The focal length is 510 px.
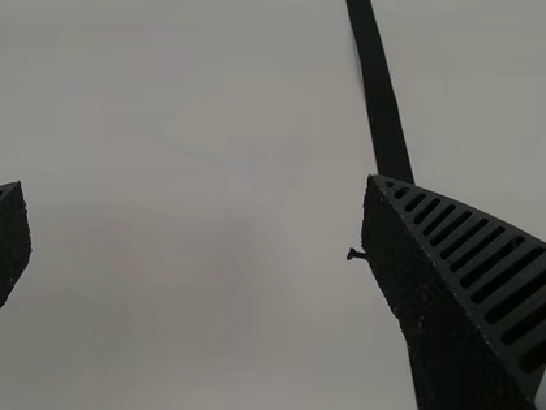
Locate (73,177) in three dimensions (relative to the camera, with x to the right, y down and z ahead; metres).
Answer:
(-0.142, -0.019, 0.352)

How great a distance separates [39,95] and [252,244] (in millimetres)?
222

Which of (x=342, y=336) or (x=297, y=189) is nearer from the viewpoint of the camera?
(x=342, y=336)

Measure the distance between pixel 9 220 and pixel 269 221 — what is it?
24.0 cm

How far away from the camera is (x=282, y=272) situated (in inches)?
12.58

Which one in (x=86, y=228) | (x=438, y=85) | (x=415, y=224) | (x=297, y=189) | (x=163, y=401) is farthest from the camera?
(x=438, y=85)

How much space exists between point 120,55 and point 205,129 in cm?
12.0

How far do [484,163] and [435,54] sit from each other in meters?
0.127

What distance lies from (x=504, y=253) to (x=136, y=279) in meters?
0.254

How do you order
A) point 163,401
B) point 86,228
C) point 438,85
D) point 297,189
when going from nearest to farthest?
point 163,401
point 86,228
point 297,189
point 438,85

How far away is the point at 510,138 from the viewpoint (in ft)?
1.322

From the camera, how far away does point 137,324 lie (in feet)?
0.959

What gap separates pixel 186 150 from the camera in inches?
14.76

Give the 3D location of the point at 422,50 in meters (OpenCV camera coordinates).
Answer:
(0.131, -0.137, 0.460)

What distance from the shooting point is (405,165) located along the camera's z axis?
0.378 metres

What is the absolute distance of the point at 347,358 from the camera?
29.1cm

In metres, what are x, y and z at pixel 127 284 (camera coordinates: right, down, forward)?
(-0.089, 0.049, 0.307)

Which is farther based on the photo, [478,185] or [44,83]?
[44,83]

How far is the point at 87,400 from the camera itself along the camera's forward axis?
26.5 cm

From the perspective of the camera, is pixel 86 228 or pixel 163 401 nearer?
pixel 163 401

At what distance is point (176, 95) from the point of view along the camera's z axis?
16.16 inches

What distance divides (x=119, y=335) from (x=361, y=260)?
154 mm

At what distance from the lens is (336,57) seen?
0.450m
